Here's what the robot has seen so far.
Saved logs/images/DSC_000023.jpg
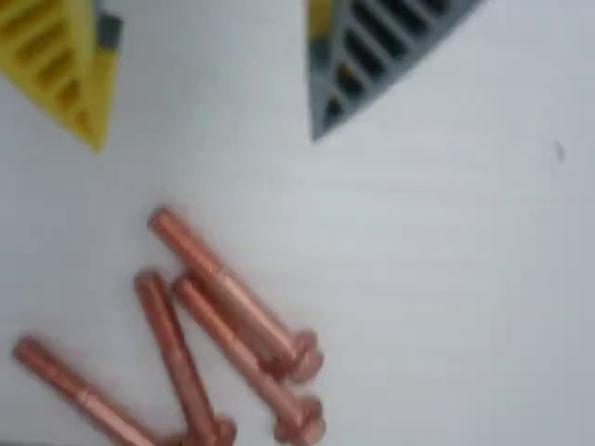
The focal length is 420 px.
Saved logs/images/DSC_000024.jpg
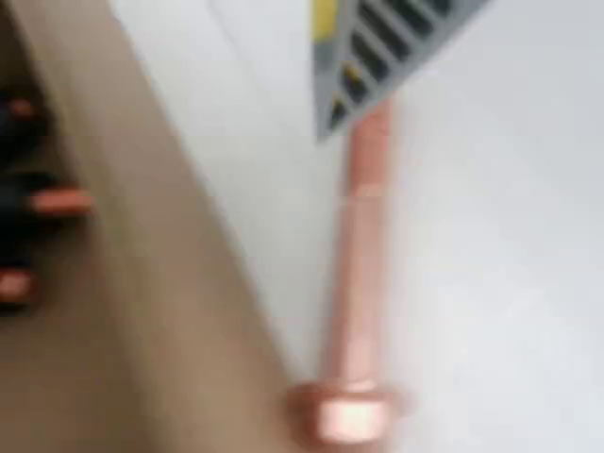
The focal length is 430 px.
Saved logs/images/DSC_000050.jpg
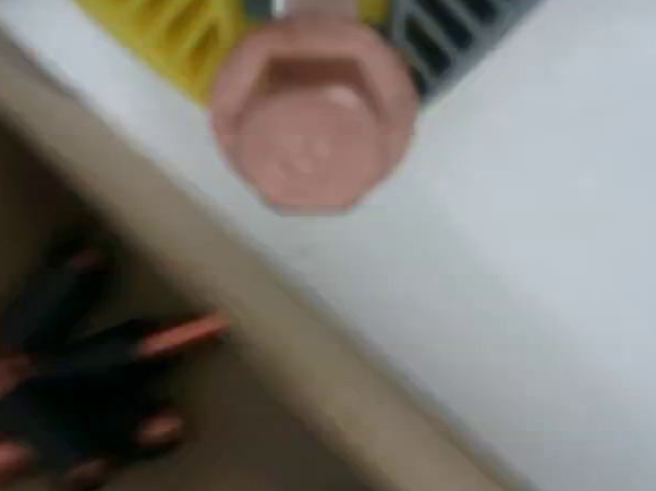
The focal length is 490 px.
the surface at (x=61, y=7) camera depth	0.224 m.
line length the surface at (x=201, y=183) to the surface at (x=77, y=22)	0.090 m.
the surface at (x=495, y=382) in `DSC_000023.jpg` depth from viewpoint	0.203 m.
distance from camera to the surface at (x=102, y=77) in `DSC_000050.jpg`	0.230 m.
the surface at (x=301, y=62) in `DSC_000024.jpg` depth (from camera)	0.190 m.
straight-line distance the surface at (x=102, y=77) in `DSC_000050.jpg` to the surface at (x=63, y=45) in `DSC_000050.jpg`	0.021 m.
